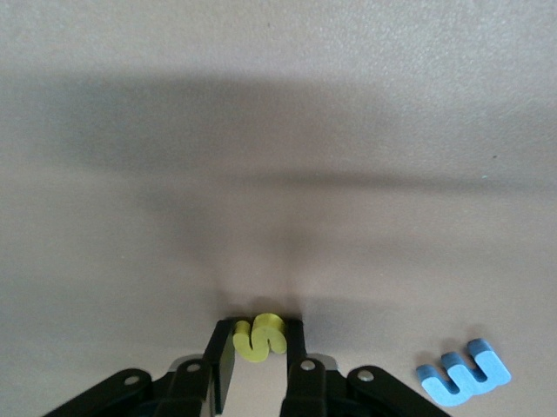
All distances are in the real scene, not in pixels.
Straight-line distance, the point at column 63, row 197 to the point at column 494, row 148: 0.166 m.
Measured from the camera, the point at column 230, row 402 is 0.177 m away.
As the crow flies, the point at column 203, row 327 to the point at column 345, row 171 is 0.098 m.
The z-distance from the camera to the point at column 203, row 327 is 0.158 m.
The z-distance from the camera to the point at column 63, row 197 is 0.136 m.
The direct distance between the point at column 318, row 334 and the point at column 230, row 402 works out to 0.066 m.
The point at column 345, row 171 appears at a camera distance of 0.126 m.
